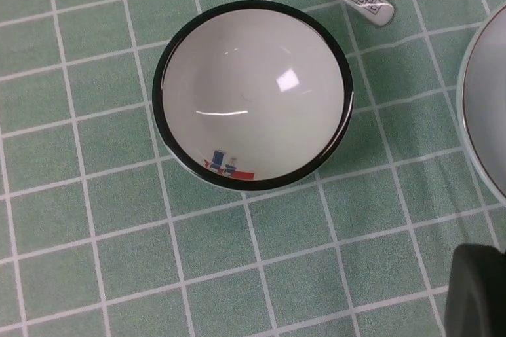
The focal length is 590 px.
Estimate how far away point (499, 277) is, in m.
0.100
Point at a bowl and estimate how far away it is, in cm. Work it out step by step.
Location: (252, 91)
Edge pixels: (152, 95), (352, 95)
Span in pixels = 352 - 152 = 200 px
Real span ~ 11.3 cm
Distance from the camera = focal length * real span / span in pixels = 590 * 11.3 / 200 = 33.3 cm
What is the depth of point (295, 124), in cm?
35.0
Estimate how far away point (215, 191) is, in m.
0.372
